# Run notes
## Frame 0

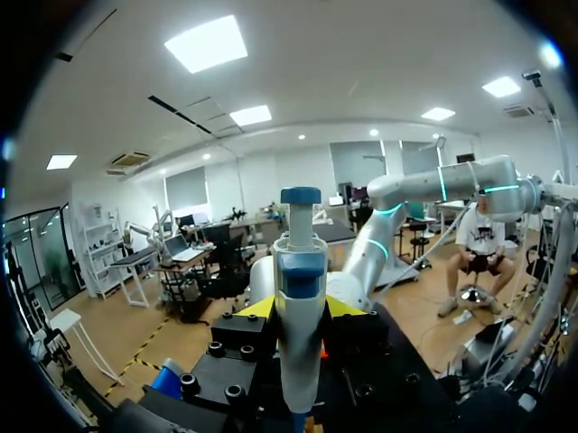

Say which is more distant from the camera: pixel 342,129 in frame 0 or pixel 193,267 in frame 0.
pixel 342,129 in frame 0
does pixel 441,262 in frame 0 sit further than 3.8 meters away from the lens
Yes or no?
No
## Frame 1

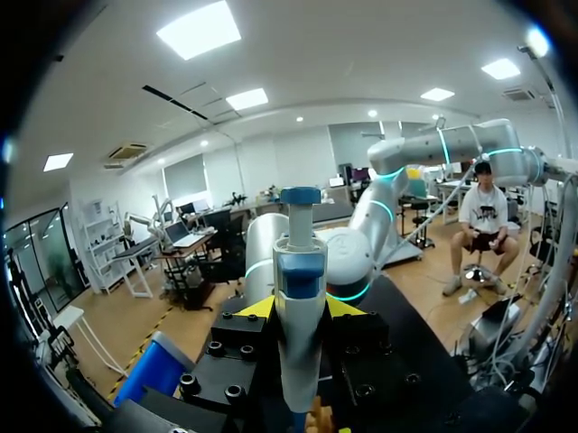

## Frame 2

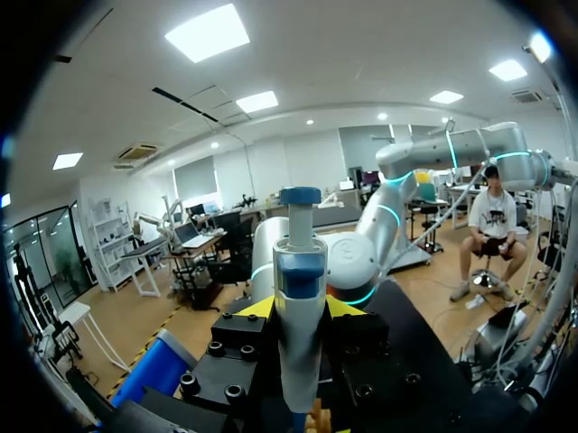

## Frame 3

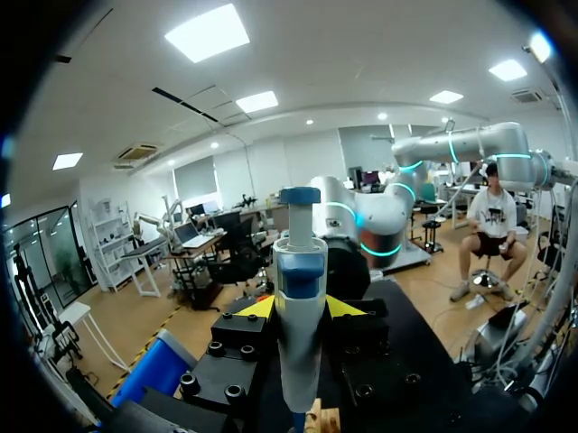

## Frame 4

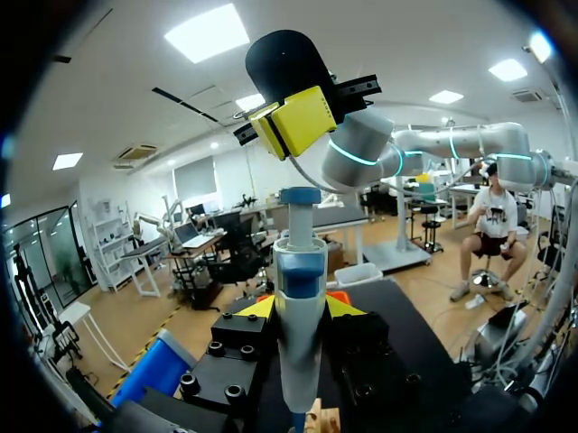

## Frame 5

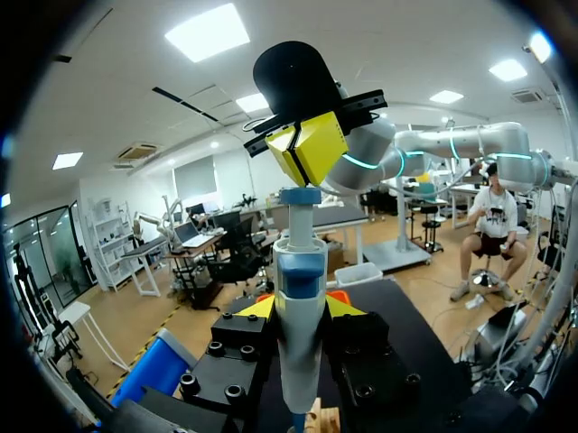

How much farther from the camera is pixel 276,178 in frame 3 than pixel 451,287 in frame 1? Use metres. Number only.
3.80
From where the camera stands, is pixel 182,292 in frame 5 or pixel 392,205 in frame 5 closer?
pixel 182,292 in frame 5
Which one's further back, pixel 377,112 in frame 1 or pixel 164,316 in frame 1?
pixel 377,112 in frame 1
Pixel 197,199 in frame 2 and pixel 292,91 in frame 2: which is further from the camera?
pixel 197,199 in frame 2
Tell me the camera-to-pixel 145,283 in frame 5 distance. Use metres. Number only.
2.73
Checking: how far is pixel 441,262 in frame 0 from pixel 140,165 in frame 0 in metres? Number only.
6.38
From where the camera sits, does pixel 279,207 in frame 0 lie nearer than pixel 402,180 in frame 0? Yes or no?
No
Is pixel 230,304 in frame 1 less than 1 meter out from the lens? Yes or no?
Yes
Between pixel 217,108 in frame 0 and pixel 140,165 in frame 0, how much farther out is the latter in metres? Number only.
1.12
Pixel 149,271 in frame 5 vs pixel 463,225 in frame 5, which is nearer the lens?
pixel 149,271 in frame 5
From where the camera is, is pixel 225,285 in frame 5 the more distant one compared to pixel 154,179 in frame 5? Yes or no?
No
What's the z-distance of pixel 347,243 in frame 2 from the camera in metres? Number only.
0.29
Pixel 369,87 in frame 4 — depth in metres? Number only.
0.12
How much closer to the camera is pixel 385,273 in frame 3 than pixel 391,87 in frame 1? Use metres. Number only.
0.43
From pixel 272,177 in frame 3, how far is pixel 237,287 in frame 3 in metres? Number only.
3.46
